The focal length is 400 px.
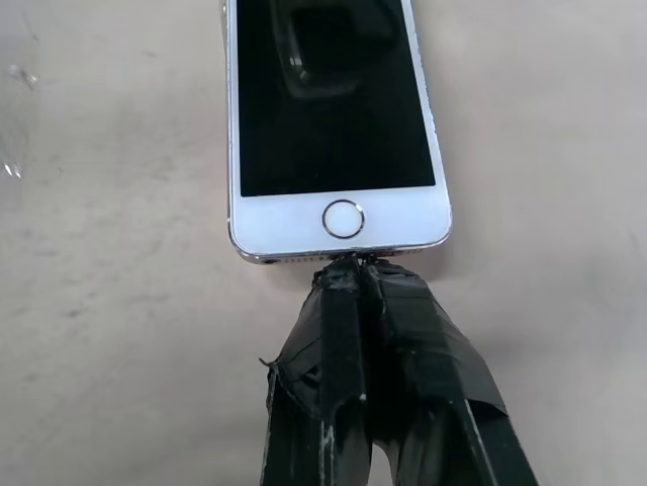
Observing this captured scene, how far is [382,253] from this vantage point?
106 millimetres

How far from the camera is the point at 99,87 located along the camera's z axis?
11.9 centimetres

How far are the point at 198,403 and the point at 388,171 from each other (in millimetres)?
81

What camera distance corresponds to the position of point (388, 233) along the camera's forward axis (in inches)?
4.07

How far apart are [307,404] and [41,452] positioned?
9.0 cm

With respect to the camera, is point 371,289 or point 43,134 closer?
point 371,289

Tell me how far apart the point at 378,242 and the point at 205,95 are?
0.223ft

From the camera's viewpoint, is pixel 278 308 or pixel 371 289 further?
pixel 278 308

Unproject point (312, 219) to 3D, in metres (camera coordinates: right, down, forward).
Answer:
(-0.002, -0.006, 0.102)

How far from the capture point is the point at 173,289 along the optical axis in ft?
0.367

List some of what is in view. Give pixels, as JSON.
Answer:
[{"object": "white smartphone", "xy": [333, 122]}]

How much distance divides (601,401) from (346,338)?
9.3 cm

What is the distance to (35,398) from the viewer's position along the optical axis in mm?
104

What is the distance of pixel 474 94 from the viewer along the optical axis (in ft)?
0.405

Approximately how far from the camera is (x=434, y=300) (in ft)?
0.239

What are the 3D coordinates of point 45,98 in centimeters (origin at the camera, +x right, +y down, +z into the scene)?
(-8.1, -4.3, 11.8)

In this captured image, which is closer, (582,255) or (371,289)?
(371,289)

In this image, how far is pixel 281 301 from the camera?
11.3 centimetres
